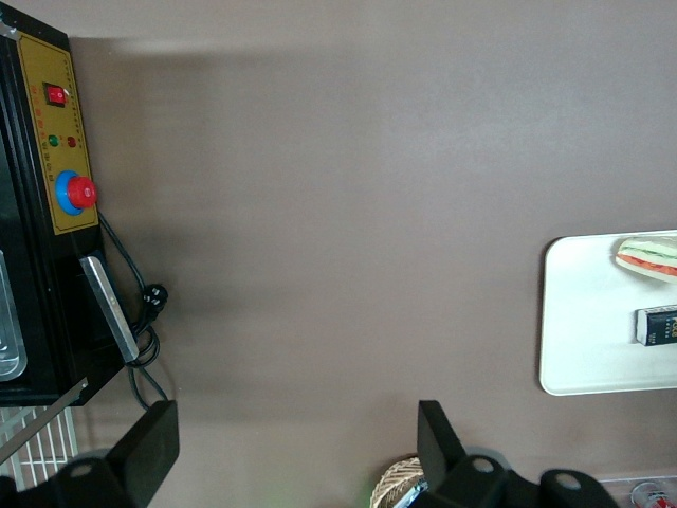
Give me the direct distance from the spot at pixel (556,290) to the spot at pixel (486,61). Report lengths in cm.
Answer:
The distance is about 34 cm.
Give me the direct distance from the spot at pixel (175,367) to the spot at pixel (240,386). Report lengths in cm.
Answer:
The distance is about 11 cm.
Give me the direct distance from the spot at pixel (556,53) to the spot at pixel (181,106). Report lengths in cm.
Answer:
The distance is about 50 cm.
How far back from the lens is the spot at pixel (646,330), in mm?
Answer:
602 mm.
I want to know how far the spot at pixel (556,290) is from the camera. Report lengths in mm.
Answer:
Approximately 607 mm.
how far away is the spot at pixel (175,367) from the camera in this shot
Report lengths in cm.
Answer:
Somewhere near 64 cm.
